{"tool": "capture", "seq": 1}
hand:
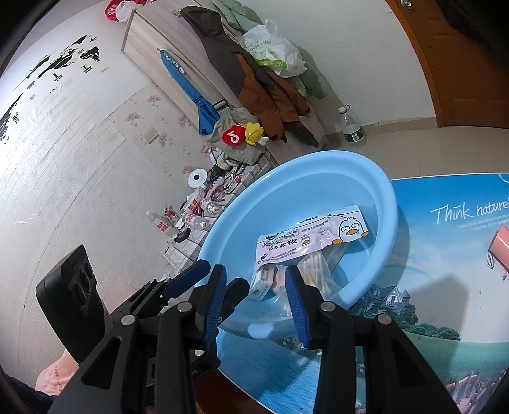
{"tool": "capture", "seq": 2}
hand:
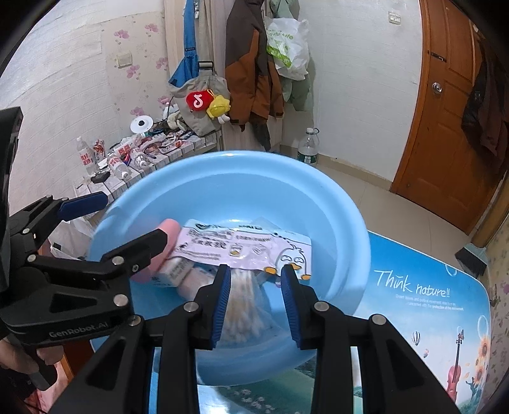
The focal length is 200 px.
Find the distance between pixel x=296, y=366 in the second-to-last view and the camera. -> 17.1 centimeters
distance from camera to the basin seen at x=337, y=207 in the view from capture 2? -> 17.5 centimeters
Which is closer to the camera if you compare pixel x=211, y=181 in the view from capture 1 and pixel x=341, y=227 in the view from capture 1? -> pixel x=341, y=227 in the view from capture 1
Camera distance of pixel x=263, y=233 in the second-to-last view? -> 33.0 centimeters
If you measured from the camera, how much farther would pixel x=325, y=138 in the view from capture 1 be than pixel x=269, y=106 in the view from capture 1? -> 63.8 centimeters
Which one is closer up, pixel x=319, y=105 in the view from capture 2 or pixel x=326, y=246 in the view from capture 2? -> pixel x=326, y=246 in the view from capture 2
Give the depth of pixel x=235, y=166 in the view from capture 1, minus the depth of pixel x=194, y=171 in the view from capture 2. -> 89.9 centimeters
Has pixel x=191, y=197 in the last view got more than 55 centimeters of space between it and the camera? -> no
